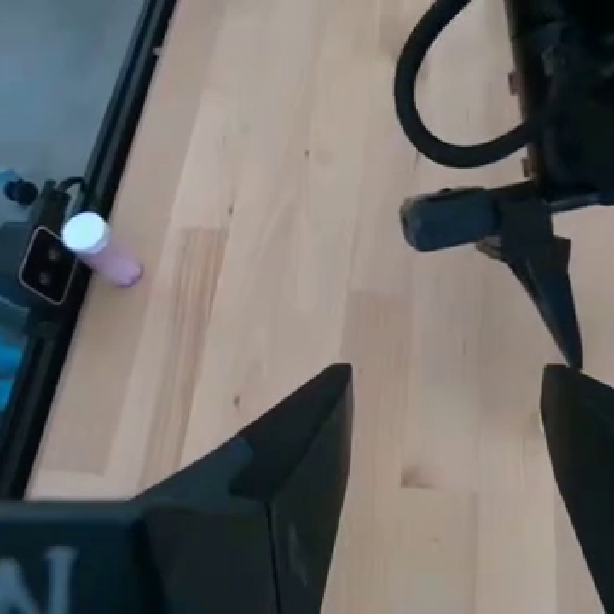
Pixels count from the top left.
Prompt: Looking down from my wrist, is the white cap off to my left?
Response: Yes

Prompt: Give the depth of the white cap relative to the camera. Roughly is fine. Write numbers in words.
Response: Thirty-four centimetres

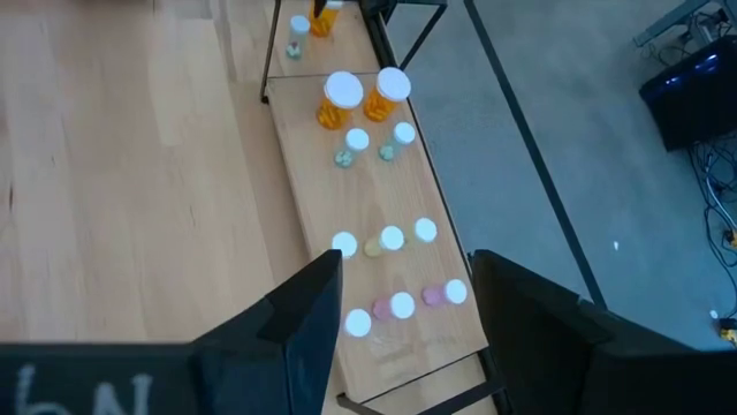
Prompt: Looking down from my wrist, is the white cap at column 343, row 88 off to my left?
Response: Yes

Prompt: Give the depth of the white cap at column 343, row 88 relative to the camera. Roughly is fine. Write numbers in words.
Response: Forty-three centimetres

